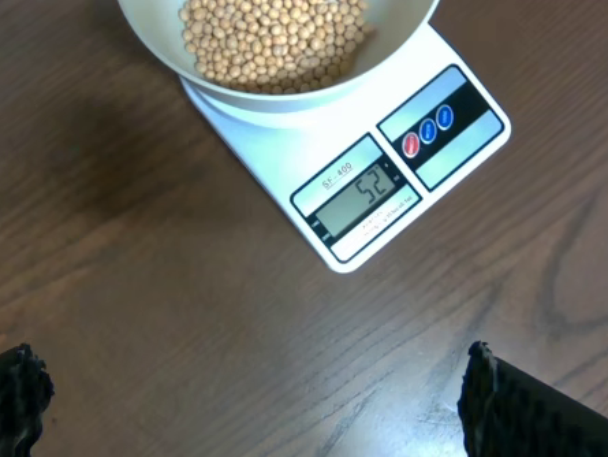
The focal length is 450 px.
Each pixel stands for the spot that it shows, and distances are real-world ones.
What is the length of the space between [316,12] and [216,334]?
8.47 inches

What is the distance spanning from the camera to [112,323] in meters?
0.286

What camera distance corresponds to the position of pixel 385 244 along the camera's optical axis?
30.8 centimetres

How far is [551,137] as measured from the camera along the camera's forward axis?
0.326 meters

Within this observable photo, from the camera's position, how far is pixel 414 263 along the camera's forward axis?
308mm

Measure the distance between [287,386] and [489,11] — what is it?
11.89 inches

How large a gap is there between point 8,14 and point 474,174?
359 mm

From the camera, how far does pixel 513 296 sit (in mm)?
311

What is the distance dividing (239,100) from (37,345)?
215mm

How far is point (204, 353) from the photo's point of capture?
0.289 m

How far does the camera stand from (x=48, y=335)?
281 mm

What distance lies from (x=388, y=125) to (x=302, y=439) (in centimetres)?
21.1

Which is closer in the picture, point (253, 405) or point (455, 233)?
point (253, 405)

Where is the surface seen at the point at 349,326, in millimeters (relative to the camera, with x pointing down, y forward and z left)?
(64, 299, -29)

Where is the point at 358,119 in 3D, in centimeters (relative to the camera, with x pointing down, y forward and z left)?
(-7.1, 29.3, -3.4)

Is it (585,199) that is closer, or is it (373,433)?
(373,433)

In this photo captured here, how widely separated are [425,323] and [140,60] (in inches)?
10.66

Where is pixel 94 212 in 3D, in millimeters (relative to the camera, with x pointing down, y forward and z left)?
(-11, 293, 145)

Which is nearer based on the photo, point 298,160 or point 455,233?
point 298,160

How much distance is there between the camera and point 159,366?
0.286 m

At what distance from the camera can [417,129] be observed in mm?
297
